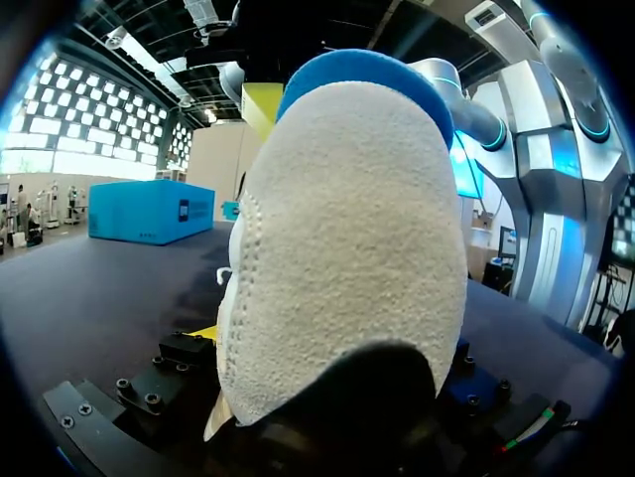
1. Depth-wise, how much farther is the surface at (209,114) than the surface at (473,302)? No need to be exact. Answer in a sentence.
Along the optical axis, the surface at (209,114) is offset behind the surface at (473,302) by 4457 millimeters.
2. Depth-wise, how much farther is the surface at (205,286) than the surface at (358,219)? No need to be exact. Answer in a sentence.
Along the optical axis, the surface at (205,286) is offset behind the surface at (358,219) by 173 millimeters.
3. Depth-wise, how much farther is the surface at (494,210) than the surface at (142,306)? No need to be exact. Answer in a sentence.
Along the optical axis, the surface at (494,210) is offset behind the surface at (142,306) by 2125 millimeters.
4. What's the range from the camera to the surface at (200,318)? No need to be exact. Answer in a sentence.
In camera coordinates, the surface at (200,318) has a depth of 152 millimeters.
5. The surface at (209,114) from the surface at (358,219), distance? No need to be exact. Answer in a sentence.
As the crow flies, the surface at (209,114) to the surface at (358,219) is 6707 millimeters.
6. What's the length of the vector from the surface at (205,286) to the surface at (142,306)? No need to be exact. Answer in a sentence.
As the crow flies, the surface at (205,286) to the surface at (142,306) is 85 millimeters.
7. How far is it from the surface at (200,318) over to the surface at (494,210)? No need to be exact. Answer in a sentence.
The surface at (200,318) and the surface at (494,210) are 3523 millimeters apart.
